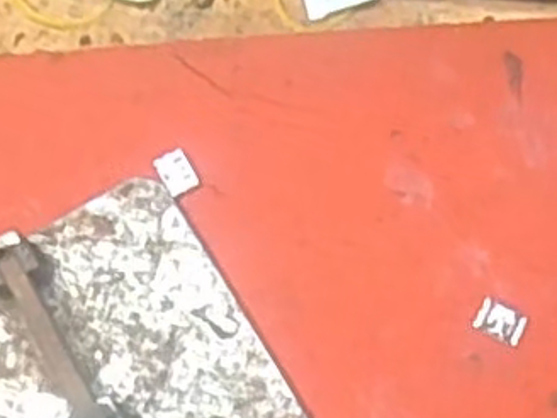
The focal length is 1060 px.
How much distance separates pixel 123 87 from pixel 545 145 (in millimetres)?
106

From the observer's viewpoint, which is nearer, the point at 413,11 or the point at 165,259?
the point at 165,259

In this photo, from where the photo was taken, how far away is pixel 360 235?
251mm

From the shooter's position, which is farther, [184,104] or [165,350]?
[184,104]

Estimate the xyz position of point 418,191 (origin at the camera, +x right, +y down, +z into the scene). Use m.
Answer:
(0.034, -0.004, 0.254)

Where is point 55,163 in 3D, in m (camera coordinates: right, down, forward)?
(-0.054, -0.011, 0.264)

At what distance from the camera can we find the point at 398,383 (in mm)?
239

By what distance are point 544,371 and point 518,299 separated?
0.67 inches

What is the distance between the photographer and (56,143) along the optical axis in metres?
0.266

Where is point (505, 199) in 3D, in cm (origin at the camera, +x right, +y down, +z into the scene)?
(5.4, -0.2, 25.2)

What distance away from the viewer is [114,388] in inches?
9.38

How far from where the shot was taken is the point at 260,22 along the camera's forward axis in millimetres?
277

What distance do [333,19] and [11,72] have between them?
83 mm

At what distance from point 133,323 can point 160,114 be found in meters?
0.054

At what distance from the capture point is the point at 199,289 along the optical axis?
24.6 centimetres

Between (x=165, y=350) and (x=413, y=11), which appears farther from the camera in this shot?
(x=413, y=11)

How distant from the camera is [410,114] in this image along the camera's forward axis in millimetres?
260

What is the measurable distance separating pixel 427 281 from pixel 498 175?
3.2 cm

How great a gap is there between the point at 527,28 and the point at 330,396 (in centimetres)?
10.5

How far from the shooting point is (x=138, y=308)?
0.245 metres

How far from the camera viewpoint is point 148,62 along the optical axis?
0.271m
